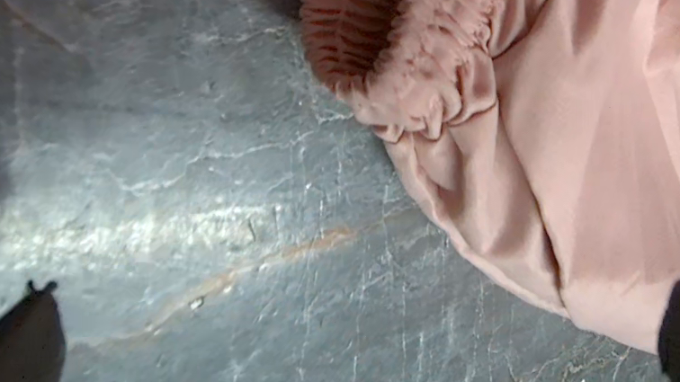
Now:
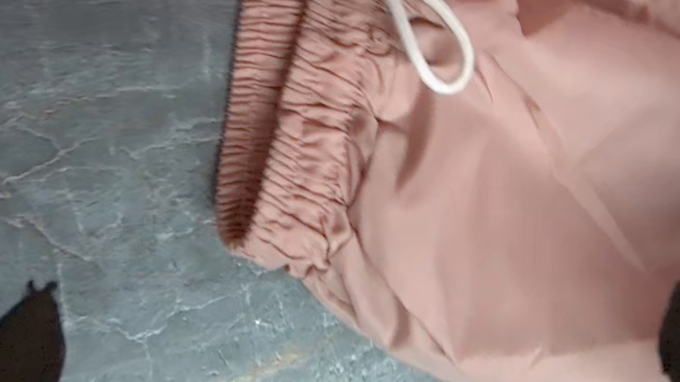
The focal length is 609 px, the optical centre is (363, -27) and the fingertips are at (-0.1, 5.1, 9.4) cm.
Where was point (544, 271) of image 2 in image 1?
[635, 186]
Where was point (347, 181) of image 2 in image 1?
[504, 22]
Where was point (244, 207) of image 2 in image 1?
[345, 25]
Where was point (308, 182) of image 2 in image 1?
[460, 12]
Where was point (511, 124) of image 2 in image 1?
out of view
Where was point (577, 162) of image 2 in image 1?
out of view
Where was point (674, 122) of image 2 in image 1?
out of view
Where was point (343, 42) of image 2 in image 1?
out of view
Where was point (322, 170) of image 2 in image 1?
out of view
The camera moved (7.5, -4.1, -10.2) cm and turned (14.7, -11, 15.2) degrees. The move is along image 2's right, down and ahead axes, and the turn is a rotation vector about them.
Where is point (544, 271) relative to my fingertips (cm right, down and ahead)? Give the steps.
Same point in image 1: (635, 186)
Lens distortion: small
With the camera's turn undone = (635, 186) rotated by (-14.7, 11, -15.2) degrees = (925, 302)
Parallax in x = 925 − 544 = 381 px
Pixels from centre = 925 − 363 = 562 px
Depth = (focal length × move right − pixels from centre × move ahead) / parallax = (609 × 7.5 − 562 × (-10.2)) / 381 = (4567.5 − (-5732.4)) / 381 = 10299.9 / 381 = 27.0 cm
Right of the camera ≈ 8.1 cm
Down from the camera ≈ 12.4 cm
From the fingertips = (right, down, depth) − fingertips = (8.1, 12.4, 27.0) − (-0.1, 5.1, 9.4) = (8.2, 7.3, 17.6) cm
Between the fingers? no
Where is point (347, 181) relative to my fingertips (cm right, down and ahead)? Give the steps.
Same point in image 1: (504, 22)
Lens distortion: small
With the camera's turn undone = (504, 22) rotated by (-14.7, 11, -15.2) degrees = (676, 133)
Parallax in x = 676 − 347 = 329 px
Pixels from centre = 676 − 363 = 313 px
Depth = (focal length × move right − pixels from centre × move ahead) / parallax = (609 × 7.5 − 313 × (-10.2)) / 329 = (4567.5 − (-3192.6)) / 329 = 7760.1 / 329 = 23.6 cm
Right of the camera ≈ -0.6 cm
Down from the camera ≈ 7.5 cm
From the fingertips = (right, down, depth) − fingertips = (-0.6, 7.5, 23.6) − (-0.1, 5.1, 9.4) = (-0.5, 2.4, 14.2) cm
Between the fingers? no
